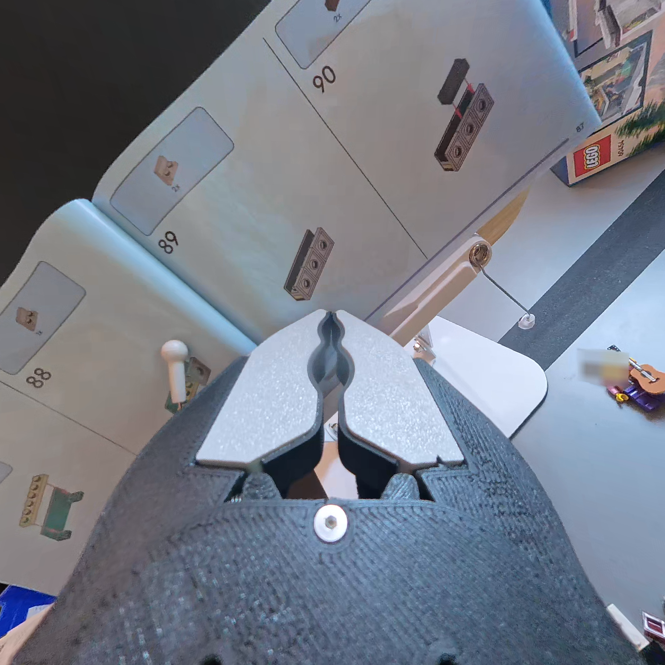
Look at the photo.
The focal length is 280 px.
Operator: Based on this photo, what's the distance between point (190,271) and the toy set box seen at (619,108)? A rough figure will do. Don't use digits.
Robot: Forty-one centimetres
Operator: distance camera the toy set box seen at (619,108)
A rough figure will do. Don't use digits.
Robot: Twenty-seven centimetres
Operator: In this image, which is closer: the open instruction booklet seen at (251,201) or the guitar seen at (644,381)?
Robot: The open instruction booklet
Operator: For point (417,96) and the grey table seen at (593,486), whose distance to the camera is larger?
Robot: The grey table seen at (593,486)
Operator: Range to point (190,271)? A rough figure will do. Don't use digits.
Robot: Twelve centimetres
Operator: does the camera sit more than 30 centimetres from point (538,463)
Robot: No
Operator: Estimate, in the real 3D scene, the distance from the guitar seen at (644,381) to point (365,2). A rough figure will do. Don't use digits.
Robot: Twenty-six centimetres
Operator: I need the actual distance from the open instruction booklet seen at (251,201) to the grey table seen at (593,486), not the on-screen one. A rough figure will do. Don't use digits.
Robot: Twenty-seven centimetres
